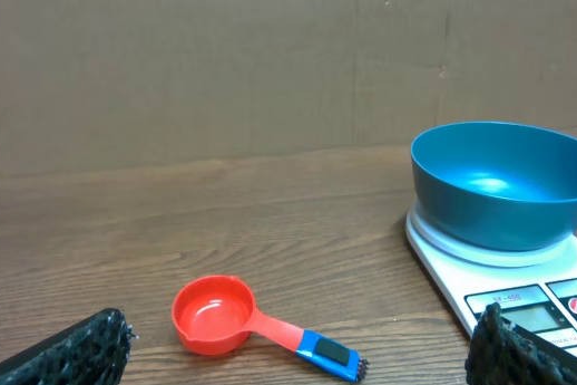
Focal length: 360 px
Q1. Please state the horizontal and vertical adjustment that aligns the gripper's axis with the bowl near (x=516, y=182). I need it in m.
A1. The sideways and vertical offset from the gripper's axis to the bowl near (x=516, y=182) is 0.228 m right and 0.081 m down.

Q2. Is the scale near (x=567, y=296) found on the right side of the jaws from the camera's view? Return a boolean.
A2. True

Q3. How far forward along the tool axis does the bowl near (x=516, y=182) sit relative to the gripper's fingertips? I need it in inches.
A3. Around 11.4 in forward.

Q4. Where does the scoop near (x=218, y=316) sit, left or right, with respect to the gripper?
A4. Easy: left.

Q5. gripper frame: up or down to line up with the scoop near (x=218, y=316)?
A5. In the gripper frame, pointing straight at the scoop near (x=218, y=316) requires the gripper to move down.

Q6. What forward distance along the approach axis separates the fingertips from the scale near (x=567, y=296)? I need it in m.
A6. Something like 0.156 m.

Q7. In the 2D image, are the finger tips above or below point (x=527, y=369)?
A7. The finger tips appear above point (x=527, y=369) in the 2D image.

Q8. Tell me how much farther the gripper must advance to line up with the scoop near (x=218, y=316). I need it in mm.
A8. Looks like 156 mm.

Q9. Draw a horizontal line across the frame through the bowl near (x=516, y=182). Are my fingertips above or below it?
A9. The fingertips appear below the bowl near (x=516, y=182) in the frame.

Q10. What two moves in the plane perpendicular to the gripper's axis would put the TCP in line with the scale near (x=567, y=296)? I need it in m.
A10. The gripper should go 0.211 m right and 0.123 m down.

